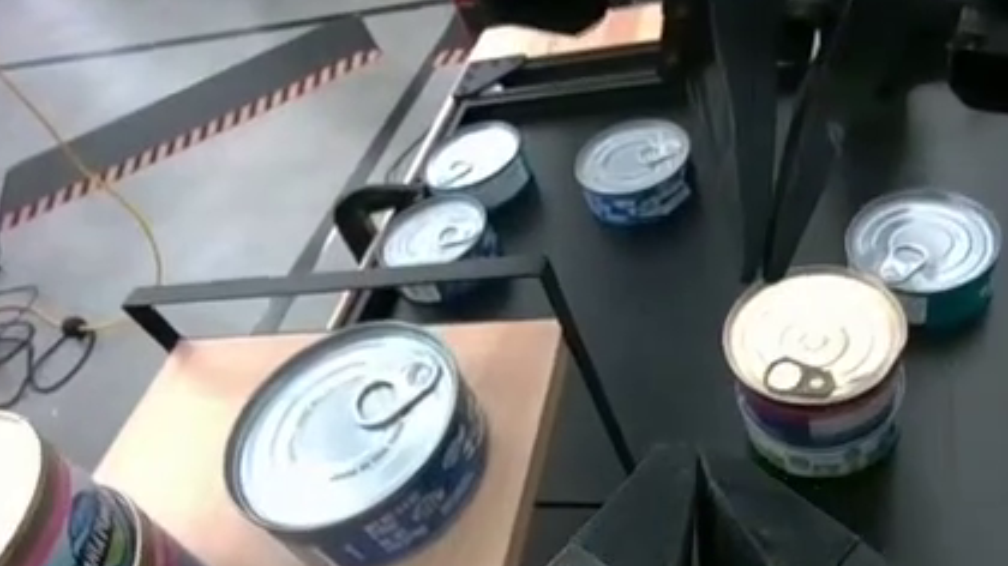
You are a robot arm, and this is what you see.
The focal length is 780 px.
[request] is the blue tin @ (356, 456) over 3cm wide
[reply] yes
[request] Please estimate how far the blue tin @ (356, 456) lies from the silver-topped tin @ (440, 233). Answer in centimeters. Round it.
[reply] Looks like 34cm.
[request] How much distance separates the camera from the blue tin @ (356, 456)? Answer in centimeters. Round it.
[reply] That's 25cm.
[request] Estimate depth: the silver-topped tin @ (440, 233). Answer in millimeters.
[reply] Somewhere near 569mm.
